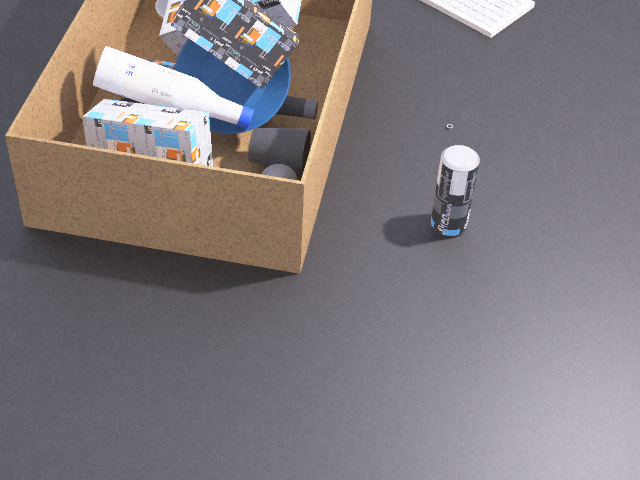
> Find the distance between the box located at (x=238, y=35) and the camera. Round it. Write numbers in words.
one hundred sixty-four centimetres
> Work out how far the bottle located at (x=163, y=87) is from the camera's viewpoint. Round it. Write numbers in words.
one hundred sixty-three centimetres
> How far from the camera would you say the can located at (x=454, y=190) is? Round it. Write numbers in words.
one hundred fifty-seven centimetres
> I'm checking: the cup located at (x=280, y=147) further than 300 centimetres from the camera? Yes or no?
no
